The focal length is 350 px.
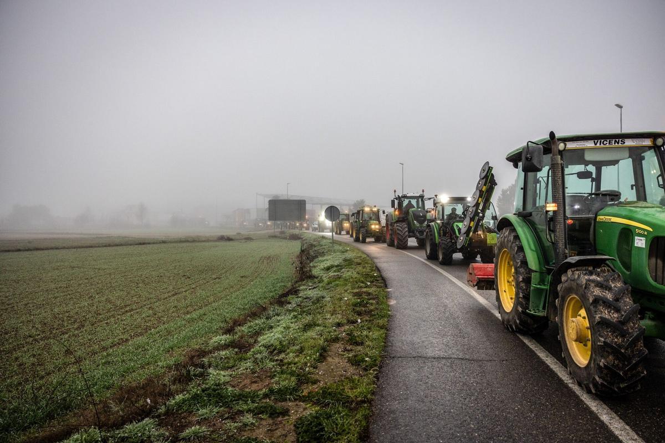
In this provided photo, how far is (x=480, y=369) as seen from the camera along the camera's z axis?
405cm

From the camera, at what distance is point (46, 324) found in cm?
936

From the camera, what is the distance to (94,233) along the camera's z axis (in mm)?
76312

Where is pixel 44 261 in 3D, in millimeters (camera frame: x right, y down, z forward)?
(-18649, 2567, 22844)

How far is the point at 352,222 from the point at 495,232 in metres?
21.7

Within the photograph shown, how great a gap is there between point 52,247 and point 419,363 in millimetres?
39590

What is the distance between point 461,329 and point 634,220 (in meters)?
2.84

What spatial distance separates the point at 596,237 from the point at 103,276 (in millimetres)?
19211

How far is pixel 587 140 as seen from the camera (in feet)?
14.8

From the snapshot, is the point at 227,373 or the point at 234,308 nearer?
the point at 227,373

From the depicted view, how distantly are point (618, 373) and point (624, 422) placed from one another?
1.24ft

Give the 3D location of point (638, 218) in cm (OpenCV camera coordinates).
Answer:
(298, -3, 344)

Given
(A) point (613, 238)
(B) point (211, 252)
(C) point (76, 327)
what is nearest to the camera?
(A) point (613, 238)

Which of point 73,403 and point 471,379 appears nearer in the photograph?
point 471,379

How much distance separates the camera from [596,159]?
14.9 ft

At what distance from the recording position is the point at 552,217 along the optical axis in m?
4.64

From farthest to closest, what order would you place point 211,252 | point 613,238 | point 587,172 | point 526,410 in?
point 211,252, point 587,172, point 613,238, point 526,410

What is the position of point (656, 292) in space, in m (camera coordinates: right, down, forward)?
(2.98, 0.66, 3.24)

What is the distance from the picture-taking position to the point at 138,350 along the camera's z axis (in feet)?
24.0

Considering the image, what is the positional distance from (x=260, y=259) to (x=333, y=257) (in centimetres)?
745

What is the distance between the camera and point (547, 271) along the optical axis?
4.75 meters

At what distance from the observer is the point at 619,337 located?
305 centimetres

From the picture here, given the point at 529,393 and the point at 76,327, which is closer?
the point at 529,393
